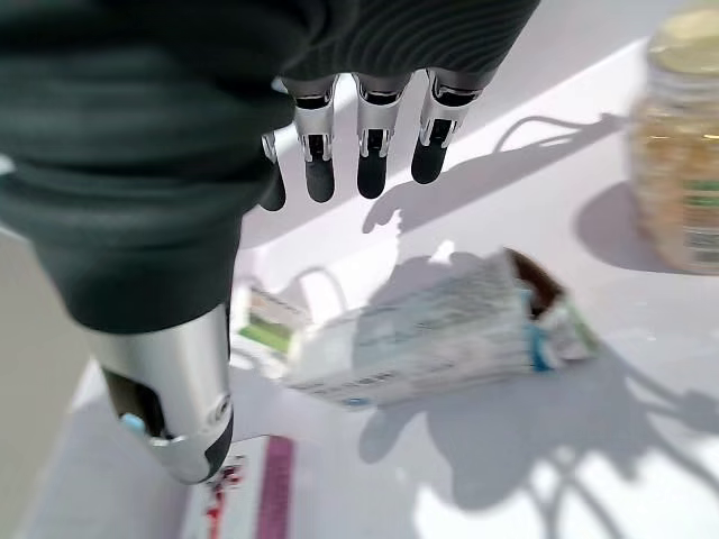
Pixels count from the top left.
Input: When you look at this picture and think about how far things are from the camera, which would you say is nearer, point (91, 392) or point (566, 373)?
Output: Should be point (566, 373).
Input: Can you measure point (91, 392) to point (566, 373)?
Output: Approximately 265mm.
